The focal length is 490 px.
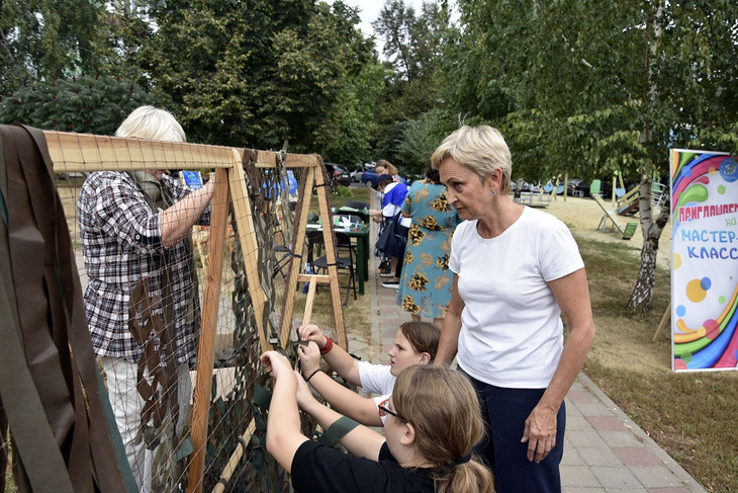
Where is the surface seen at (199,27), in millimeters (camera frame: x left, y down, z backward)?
(5427, -6998, -15562)

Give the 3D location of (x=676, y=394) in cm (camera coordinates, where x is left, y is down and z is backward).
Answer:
(-252, 121, -397)

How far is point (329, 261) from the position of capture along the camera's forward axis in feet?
9.88

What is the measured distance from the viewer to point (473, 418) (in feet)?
4.43

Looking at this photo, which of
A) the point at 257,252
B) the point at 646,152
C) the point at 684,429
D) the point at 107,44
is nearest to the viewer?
the point at 257,252

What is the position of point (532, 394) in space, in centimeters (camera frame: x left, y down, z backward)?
(-60, 54, -177)

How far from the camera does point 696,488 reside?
283 centimetres

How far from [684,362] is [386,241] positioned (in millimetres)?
3714

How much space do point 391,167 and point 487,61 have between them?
230cm

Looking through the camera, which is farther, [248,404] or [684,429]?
[684,429]

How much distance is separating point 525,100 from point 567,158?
196cm

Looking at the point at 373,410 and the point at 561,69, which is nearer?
the point at 373,410

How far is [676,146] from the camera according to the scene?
18.0ft

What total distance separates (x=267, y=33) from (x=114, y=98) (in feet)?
32.7

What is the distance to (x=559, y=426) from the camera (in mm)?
1795

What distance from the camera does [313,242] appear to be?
291 inches

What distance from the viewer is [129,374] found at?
72.4 inches

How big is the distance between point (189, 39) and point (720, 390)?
54.1 feet

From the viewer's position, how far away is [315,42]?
16750 millimetres

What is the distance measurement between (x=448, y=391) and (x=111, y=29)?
71.0ft

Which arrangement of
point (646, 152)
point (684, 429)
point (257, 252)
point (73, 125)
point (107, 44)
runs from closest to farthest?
point (257, 252), point (684, 429), point (646, 152), point (73, 125), point (107, 44)

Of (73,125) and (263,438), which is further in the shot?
(73,125)

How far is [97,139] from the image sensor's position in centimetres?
93
